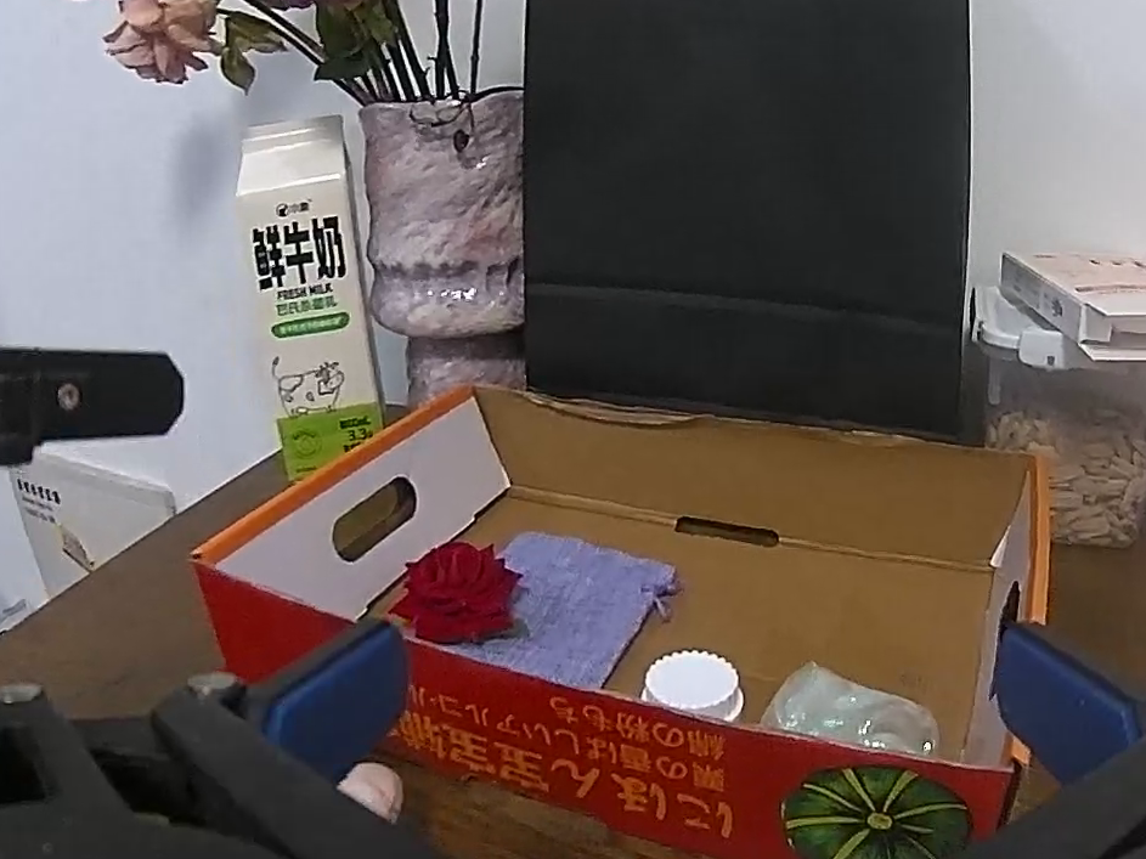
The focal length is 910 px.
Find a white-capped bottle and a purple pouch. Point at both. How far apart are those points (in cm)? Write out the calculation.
White-capped bottle: at (692, 683), depth ≈ 35.1 cm
Purple pouch: at (580, 597), depth ≈ 42.8 cm
Difference across the image ≈ 5.8 cm
Depth difference = 42.8 − 35.1 = 7.7 cm
Distance = √(difference across the image² + depth difference²) = √(5.8² + 7.7²) = 9.6 cm
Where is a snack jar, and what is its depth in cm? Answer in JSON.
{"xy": [1080, 439], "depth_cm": 45.5}
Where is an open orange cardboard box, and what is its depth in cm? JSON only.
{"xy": [291, 525], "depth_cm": 38.6}
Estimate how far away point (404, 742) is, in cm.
31.9
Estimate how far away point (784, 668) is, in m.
0.389
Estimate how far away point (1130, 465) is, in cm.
45.1
